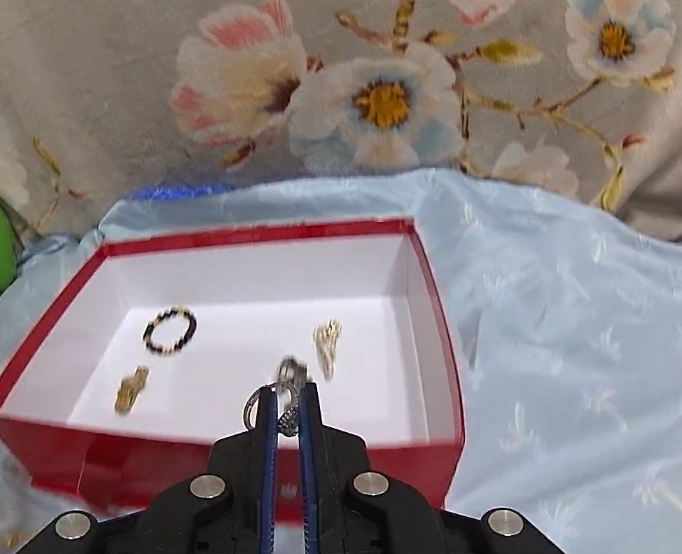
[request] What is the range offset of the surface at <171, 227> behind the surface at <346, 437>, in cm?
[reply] 45.6 centimeters
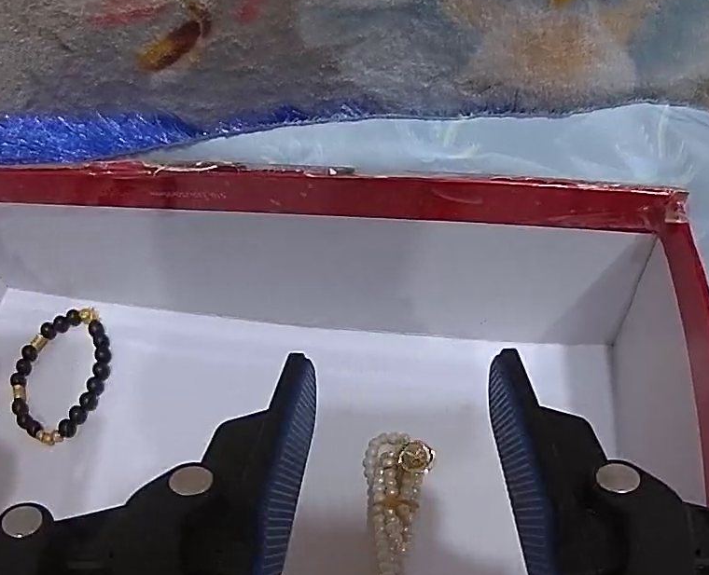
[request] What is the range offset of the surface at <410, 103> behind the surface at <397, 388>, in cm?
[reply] 5.0 centimeters
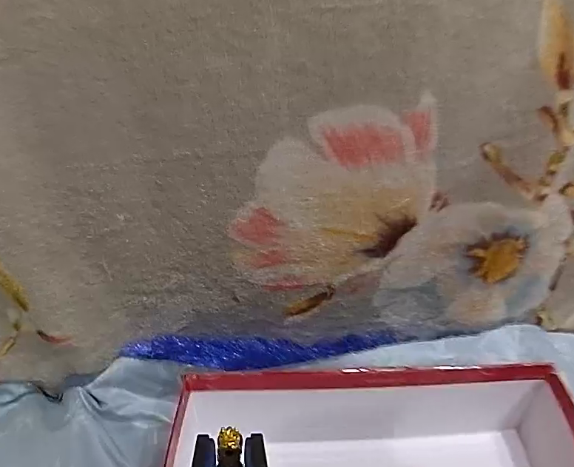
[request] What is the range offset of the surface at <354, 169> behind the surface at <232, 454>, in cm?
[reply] 25.1 centimeters
